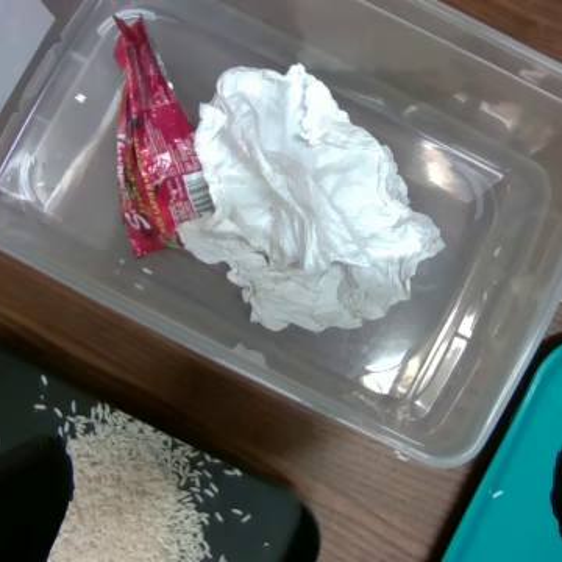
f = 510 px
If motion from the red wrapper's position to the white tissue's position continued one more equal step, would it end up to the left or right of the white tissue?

right

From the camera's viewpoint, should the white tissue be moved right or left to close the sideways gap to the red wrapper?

left

